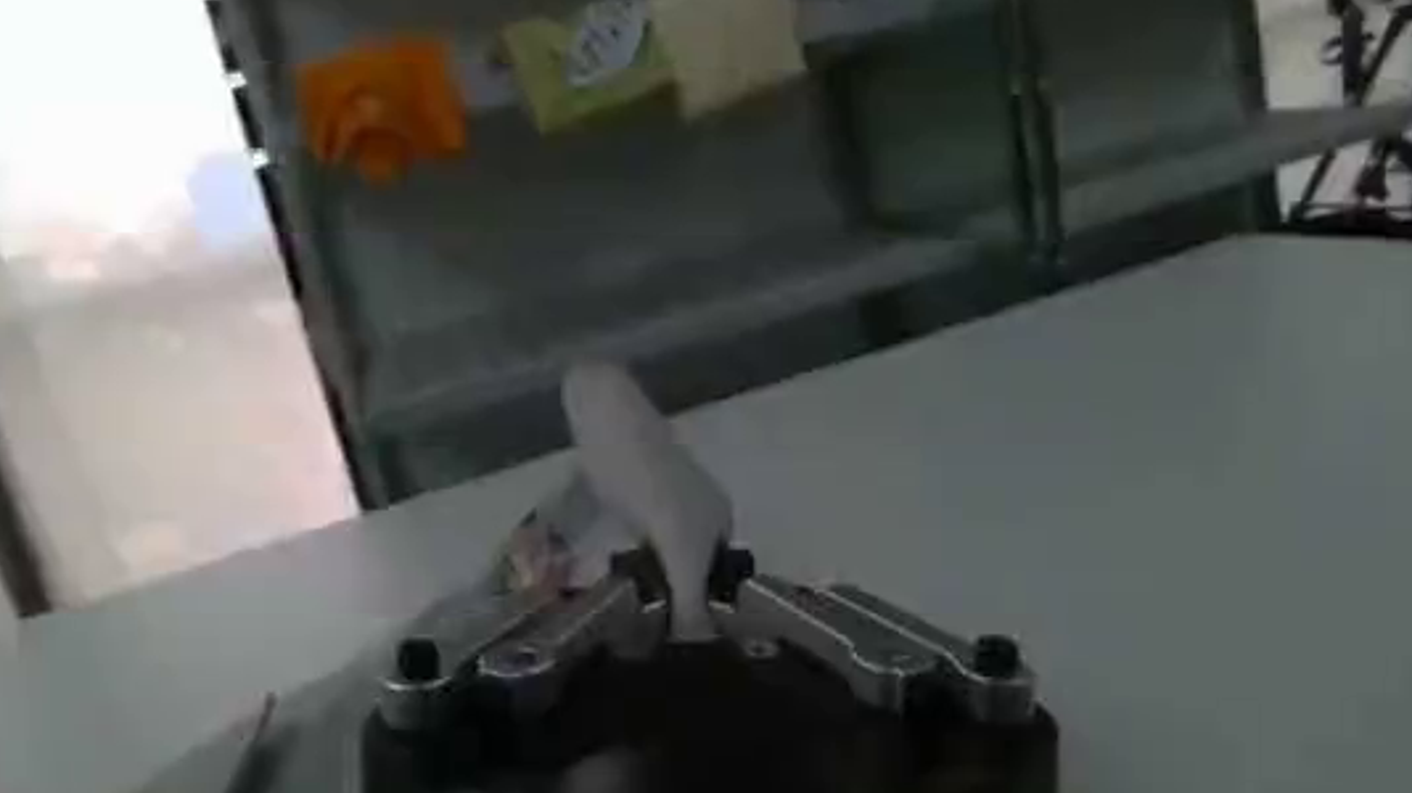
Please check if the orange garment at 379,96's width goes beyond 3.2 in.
Yes.
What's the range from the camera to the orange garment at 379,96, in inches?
Approx. 39.8 in.
